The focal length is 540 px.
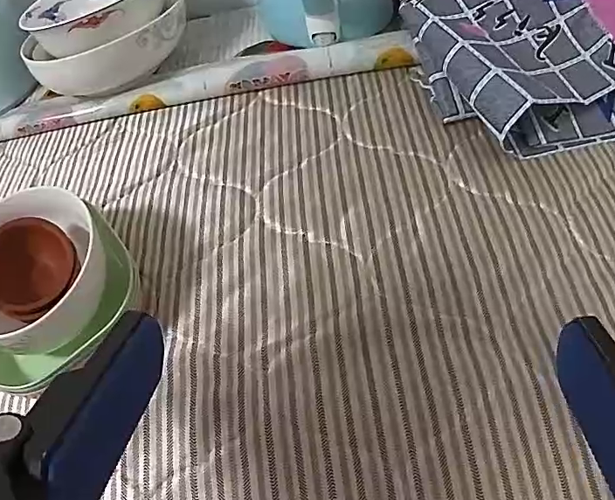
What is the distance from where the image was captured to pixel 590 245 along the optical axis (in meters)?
0.347

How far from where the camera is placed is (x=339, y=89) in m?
0.490

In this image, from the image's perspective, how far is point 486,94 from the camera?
15.02 inches

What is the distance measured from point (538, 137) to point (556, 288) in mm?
137

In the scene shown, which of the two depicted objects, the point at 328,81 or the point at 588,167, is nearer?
the point at 588,167

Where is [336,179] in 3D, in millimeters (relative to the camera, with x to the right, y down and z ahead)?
(23, -55, 422)

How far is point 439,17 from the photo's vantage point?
0.428 meters

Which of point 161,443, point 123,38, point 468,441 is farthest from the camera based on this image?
point 123,38

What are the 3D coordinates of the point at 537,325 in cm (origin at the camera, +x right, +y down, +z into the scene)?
(14.6, 5.2, 32.1)

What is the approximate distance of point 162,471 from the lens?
11.86 inches

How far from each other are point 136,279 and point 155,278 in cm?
4.1

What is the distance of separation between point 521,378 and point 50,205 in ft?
1.103

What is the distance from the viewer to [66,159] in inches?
19.41

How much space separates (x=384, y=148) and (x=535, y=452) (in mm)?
269

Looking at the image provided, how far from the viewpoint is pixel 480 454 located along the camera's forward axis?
27.9cm

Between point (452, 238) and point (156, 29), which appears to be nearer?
point (452, 238)

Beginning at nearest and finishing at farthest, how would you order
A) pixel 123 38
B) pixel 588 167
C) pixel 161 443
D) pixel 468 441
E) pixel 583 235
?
pixel 468 441
pixel 161 443
pixel 583 235
pixel 588 167
pixel 123 38

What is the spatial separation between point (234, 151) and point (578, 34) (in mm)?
333

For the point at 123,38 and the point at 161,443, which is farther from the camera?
the point at 123,38

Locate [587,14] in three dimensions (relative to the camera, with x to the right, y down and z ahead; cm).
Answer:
(25.8, -21.2, 41.2)

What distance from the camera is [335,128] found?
0.460 metres

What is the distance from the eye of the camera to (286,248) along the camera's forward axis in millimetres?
389

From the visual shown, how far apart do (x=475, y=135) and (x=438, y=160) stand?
0.045 meters
